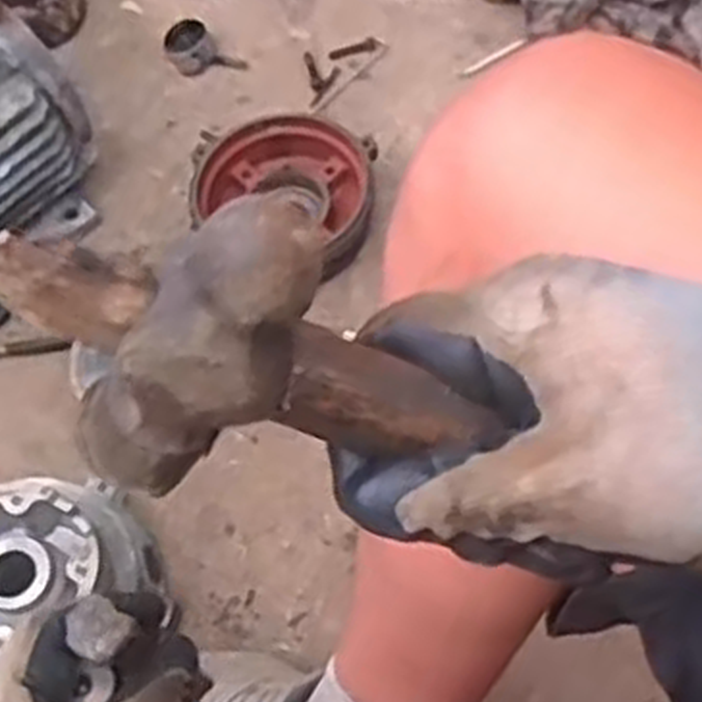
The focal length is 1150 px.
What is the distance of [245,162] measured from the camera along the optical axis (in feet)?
3.579

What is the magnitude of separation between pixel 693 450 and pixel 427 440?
0.069 metres

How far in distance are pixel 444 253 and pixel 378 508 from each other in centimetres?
19.3

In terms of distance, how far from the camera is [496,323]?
304mm

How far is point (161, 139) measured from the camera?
1.165m

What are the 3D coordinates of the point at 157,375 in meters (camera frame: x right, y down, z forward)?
(-0.048, 0.006, 0.287)

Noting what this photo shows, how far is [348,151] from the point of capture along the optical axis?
1.074 m

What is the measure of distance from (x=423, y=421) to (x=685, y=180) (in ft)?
0.627

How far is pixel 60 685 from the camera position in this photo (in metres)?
0.441

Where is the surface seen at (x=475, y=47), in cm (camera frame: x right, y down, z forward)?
(12.3, -29.6, 118.6)

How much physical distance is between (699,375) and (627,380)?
0.018 meters

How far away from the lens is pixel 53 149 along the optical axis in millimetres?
1034

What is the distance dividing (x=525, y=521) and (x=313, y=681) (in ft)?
1.540

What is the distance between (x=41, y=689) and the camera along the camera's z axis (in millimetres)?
435

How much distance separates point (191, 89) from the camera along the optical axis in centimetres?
118.6

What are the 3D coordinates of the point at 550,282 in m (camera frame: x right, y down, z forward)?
(0.052, -0.017, 0.306)

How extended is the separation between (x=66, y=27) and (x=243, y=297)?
1046 mm

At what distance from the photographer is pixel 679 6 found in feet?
3.897
